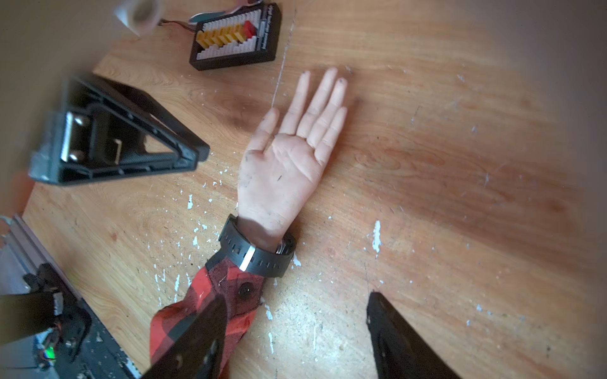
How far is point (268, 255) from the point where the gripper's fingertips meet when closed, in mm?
100

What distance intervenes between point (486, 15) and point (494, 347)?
0.275m

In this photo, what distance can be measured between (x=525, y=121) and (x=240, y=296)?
28.9 centimetres

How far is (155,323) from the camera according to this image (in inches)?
8.07

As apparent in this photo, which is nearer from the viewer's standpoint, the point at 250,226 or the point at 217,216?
the point at 250,226

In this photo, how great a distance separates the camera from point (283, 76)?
0.929 ft

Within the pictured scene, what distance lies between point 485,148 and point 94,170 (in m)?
0.306

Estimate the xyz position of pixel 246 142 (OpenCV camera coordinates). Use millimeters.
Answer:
(-69, -54, 289)

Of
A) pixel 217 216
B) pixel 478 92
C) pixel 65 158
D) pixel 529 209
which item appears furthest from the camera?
pixel 217 216

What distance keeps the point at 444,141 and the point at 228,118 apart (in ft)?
0.877

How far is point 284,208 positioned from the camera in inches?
8.21

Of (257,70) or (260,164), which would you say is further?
(257,70)

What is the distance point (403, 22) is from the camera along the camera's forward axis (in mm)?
234

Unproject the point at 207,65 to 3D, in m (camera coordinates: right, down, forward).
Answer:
(-0.139, -0.173, 0.332)

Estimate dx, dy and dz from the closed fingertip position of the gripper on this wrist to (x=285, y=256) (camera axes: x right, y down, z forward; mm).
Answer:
(-12, 14, 111)

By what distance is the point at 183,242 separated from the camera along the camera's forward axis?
30.4 centimetres

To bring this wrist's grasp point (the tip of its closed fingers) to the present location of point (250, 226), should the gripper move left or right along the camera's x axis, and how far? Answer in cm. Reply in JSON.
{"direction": "left", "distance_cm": 4.7}

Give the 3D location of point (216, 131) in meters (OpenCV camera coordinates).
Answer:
(-0.119, -0.074, 0.314)

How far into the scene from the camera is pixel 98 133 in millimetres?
141

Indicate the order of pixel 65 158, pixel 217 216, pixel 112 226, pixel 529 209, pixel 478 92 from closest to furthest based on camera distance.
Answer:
1. pixel 65 158
2. pixel 529 209
3. pixel 478 92
4. pixel 217 216
5. pixel 112 226

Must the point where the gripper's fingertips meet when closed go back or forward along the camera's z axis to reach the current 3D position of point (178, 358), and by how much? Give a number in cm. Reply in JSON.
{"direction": "back", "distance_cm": 3.3}

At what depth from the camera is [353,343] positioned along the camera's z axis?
0.203 m

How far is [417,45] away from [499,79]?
81mm

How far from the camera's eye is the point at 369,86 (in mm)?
237

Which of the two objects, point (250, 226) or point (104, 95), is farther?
point (250, 226)

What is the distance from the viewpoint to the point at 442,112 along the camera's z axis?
20.6 cm

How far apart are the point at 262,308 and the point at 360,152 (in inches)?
7.82
